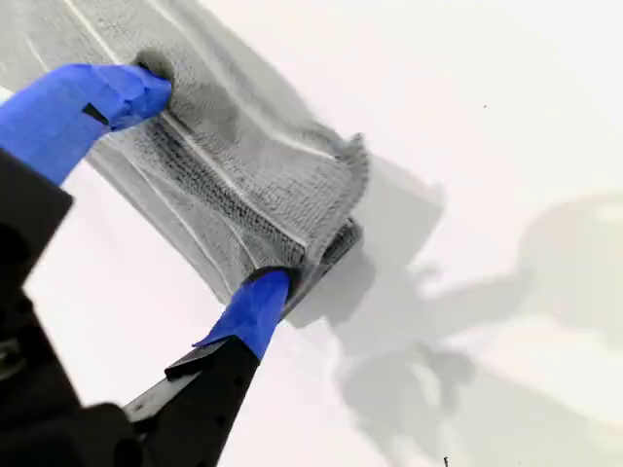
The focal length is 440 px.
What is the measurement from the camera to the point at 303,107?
168mm

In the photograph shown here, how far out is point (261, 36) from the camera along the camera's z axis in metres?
0.164

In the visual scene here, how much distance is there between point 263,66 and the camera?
16.6 centimetres

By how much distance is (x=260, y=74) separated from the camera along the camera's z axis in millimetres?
166

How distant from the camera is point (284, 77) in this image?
16.7 centimetres

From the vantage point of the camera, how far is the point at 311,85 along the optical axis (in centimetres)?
16.6

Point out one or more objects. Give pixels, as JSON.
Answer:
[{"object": "towel", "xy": [244, 165]}]

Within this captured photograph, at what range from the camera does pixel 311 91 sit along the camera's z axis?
16.7 centimetres

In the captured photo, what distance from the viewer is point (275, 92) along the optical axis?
167 mm
